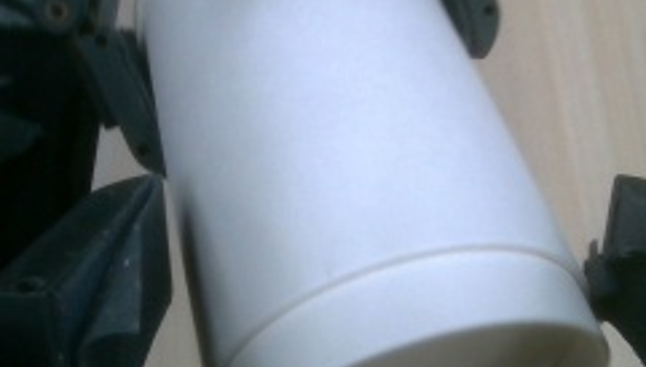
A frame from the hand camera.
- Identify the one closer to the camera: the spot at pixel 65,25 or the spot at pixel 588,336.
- the spot at pixel 588,336
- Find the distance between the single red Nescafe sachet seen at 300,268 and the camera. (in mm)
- single red Nescafe sachet not found
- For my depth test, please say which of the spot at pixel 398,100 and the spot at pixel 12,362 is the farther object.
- the spot at pixel 398,100
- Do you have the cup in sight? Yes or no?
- yes
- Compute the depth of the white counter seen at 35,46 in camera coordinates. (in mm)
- can't see any white counter
